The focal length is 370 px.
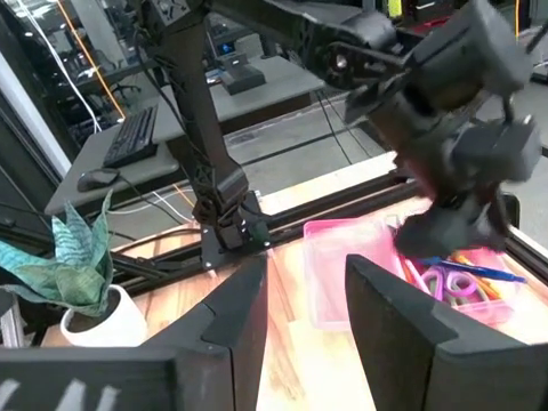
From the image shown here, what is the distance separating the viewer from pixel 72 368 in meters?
0.035

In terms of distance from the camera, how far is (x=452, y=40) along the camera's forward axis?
0.323 meters

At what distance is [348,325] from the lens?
486 mm

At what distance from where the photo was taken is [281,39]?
39.7cm

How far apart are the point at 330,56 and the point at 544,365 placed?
372mm

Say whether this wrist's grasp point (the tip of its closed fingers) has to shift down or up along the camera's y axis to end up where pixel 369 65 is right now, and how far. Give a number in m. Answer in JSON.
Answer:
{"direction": "up", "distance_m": 0.152}

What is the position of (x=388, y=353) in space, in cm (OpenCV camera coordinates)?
(2.3, 3.0, 7.5)

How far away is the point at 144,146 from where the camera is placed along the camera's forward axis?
1.036 metres

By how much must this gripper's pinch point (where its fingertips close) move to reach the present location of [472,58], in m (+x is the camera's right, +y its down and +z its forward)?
(0.159, -0.144, 0.205)

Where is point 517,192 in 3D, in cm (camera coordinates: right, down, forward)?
(127.8, -6.9, 192.1)

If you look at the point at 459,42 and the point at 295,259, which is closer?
the point at 459,42

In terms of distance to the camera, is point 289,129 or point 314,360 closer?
point 314,360

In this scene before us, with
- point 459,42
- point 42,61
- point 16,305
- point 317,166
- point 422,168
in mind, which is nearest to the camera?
point 459,42

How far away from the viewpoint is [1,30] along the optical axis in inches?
117.37

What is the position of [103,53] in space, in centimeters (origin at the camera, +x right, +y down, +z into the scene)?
(-155.3, -138.6, 334.9)

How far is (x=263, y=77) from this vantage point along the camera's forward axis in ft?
3.531

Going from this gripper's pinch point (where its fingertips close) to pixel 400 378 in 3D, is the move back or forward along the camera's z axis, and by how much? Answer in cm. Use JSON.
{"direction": "back", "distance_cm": 3.9}

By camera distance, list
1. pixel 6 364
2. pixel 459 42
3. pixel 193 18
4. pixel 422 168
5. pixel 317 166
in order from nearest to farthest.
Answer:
pixel 6 364 < pixel 459 42 < pixel 422 168 < pixel 193 18 < pixel 317 166

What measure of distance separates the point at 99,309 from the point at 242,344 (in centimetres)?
53.9

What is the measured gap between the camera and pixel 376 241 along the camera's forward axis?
1.982ft

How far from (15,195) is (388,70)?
3.063 m

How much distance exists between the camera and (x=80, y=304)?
498 millimetres

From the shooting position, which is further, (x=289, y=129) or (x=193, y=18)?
(x=289, y=129)

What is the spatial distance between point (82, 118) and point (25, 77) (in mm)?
556

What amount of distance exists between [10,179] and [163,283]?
2.637 m

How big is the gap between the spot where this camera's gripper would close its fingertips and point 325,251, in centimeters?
52.0

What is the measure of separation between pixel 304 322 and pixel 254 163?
8.194 feet
